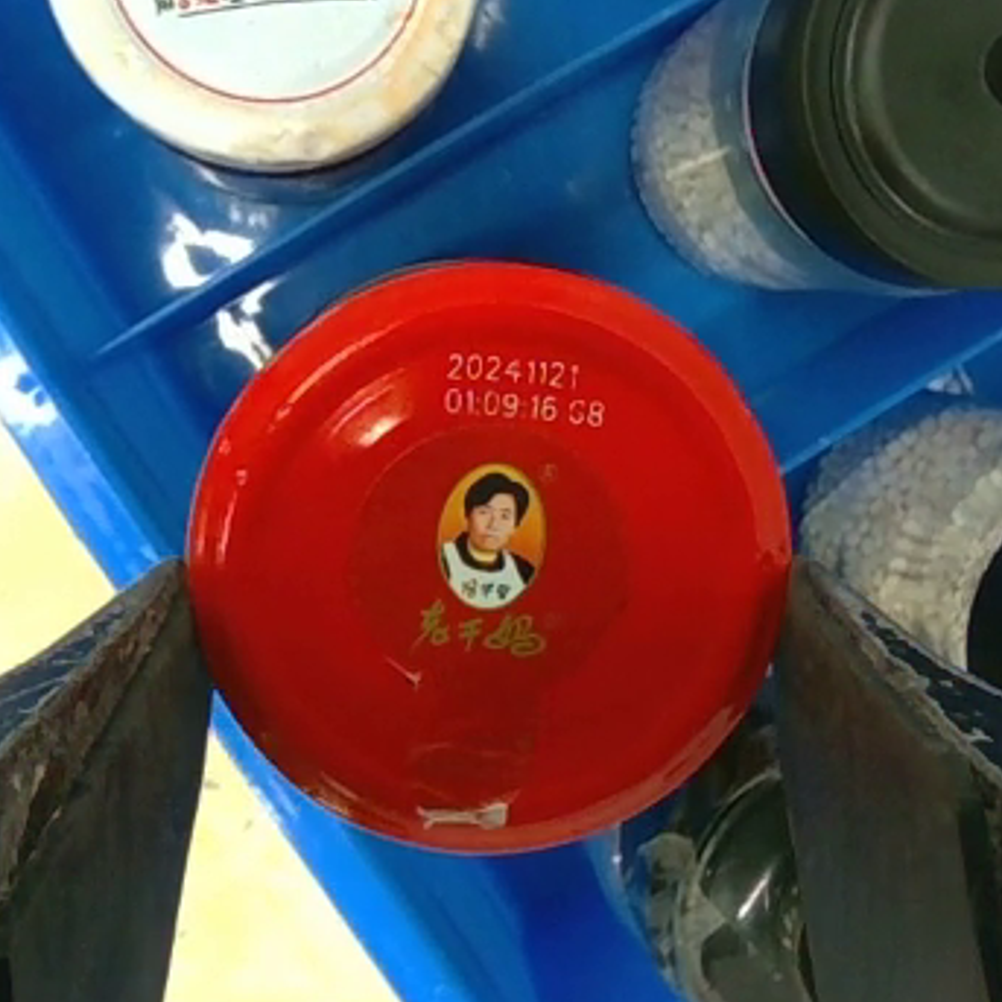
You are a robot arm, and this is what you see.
the tray at (118, 284) ↔ the red-capped jar at (495, 533) distance (mm) ... 163
required jaw opening for the red-capped jar (mm) ... 64
the tray at (118, 284)/the red-capped jar closer to camera ... red-capped jar
